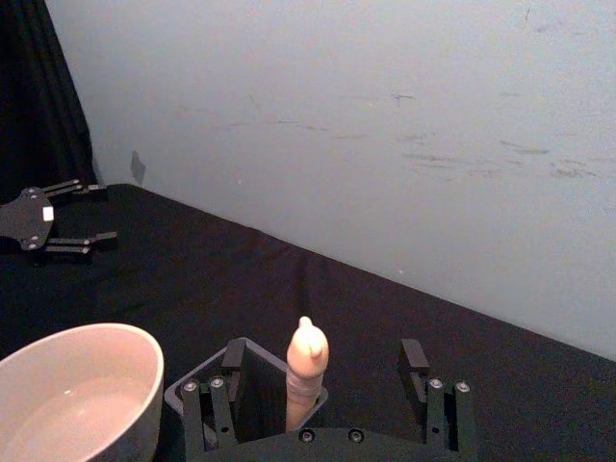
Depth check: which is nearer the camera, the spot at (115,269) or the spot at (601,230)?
The spot at (601,230)

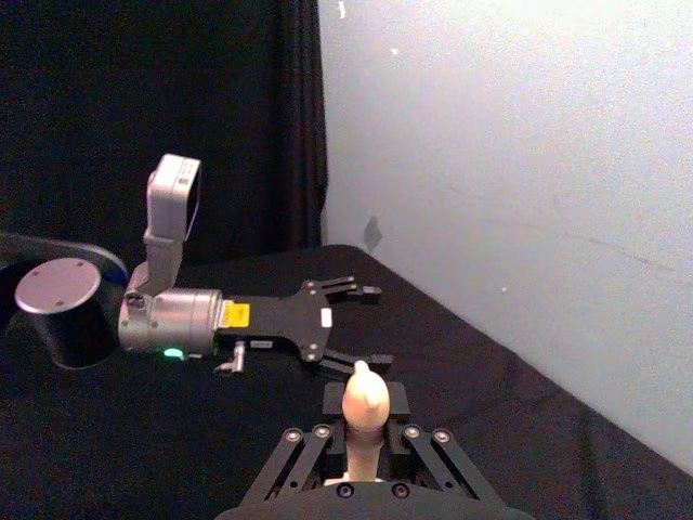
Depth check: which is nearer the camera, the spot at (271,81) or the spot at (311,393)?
The spot at (311,393)

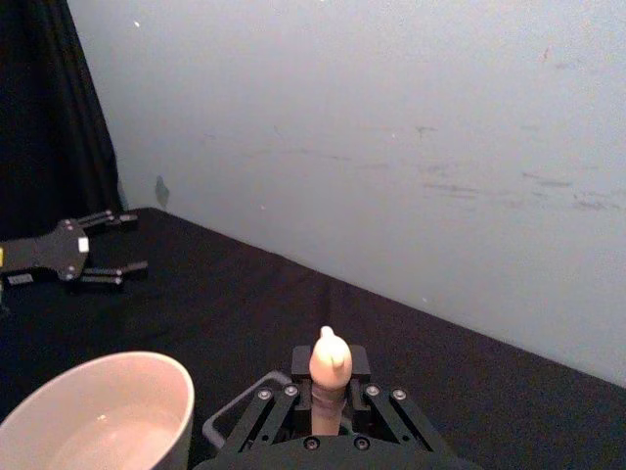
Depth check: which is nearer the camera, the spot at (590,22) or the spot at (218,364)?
The spot at (590,22)

